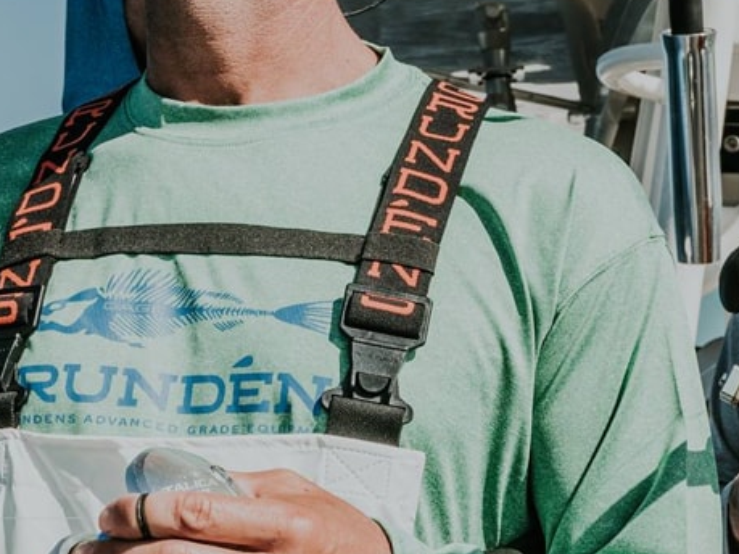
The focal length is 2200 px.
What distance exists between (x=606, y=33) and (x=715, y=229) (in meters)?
3.82

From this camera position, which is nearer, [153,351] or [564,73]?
[153,351]

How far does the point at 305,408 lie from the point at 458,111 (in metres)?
0.32

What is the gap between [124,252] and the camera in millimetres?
1768

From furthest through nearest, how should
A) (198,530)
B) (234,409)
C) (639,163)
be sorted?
(639,163)
(234,409)
(198,530)

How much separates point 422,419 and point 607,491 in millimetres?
153

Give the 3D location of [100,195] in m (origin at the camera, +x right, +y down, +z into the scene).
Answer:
(-0.22, -0.07, 1.85)

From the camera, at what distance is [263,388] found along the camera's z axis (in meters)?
1.67

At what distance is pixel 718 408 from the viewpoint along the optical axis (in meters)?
2.95

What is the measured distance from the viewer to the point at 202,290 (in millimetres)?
1714

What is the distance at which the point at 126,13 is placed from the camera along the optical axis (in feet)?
9.18

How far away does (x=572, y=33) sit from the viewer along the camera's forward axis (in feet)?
23.4

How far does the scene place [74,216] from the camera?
1842mm

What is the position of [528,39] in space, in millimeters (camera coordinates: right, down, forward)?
(528, -788, 7260)

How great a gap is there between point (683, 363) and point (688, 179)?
1.67m

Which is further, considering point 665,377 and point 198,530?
point 665,377

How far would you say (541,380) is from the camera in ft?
5.68

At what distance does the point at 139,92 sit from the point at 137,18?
2.67 ft

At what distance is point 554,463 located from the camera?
67.5 inches

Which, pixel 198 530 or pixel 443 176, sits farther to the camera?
pixel 443 176

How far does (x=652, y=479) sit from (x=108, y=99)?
0.64 metres

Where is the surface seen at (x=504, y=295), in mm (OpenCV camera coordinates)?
(107, 15, 1730)

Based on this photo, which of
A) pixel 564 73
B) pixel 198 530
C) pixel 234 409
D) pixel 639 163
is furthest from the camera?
pixel 564 73
